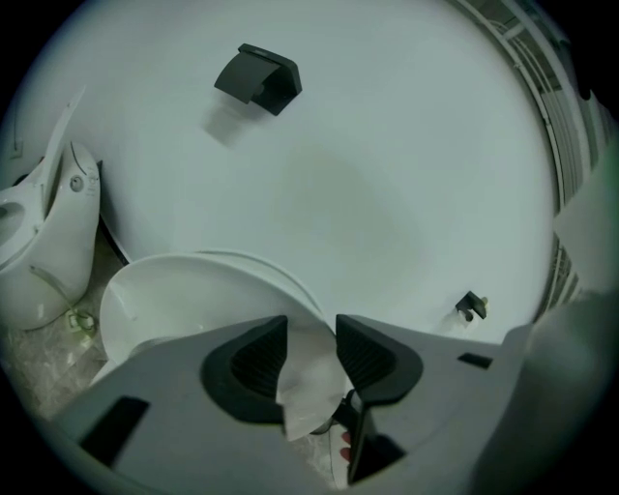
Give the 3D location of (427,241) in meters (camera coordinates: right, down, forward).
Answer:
(0.359, -0.016, 0.373)

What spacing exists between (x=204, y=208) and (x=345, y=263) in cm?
44.6

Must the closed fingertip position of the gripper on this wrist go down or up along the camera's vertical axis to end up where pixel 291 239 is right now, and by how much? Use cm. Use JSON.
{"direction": "up", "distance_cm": 7.3}

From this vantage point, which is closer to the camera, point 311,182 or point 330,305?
point 311,182

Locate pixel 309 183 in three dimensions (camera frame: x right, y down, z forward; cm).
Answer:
(0.1, -15.6, 34.1)

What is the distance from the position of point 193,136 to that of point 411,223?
67.9 cm

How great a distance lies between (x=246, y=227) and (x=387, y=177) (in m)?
0.397

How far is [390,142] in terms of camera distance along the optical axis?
295 millimetres

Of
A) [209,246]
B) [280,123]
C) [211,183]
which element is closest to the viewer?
[280,123]

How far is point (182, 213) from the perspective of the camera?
37.9cm

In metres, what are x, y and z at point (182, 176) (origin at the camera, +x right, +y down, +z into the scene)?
(-0.391, -0.217, 0.340)

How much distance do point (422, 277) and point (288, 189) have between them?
0.500 meters

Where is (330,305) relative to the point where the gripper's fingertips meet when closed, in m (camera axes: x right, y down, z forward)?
(0.060, 0.139, 0.350)

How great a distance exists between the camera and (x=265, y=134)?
0.304 m

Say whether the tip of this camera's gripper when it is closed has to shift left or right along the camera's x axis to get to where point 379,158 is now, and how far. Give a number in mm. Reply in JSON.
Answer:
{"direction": "right", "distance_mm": 166}

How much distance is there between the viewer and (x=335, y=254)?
1.314 feet

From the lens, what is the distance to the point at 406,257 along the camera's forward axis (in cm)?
39.3

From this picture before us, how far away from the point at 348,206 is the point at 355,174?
8.1cm

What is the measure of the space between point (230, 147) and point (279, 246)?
300 mm

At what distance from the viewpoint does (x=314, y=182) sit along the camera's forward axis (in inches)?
13.41

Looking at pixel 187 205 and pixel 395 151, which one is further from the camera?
pixel 187 205

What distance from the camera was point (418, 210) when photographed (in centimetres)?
34.6

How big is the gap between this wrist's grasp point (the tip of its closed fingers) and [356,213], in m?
0.307

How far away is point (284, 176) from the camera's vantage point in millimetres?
338

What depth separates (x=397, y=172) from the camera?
1.045ft

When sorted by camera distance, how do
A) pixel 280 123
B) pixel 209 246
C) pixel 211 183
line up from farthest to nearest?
pixel 209 246 → pixel 211 183 → pixel 280 123

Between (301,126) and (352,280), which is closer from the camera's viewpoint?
(301,126)
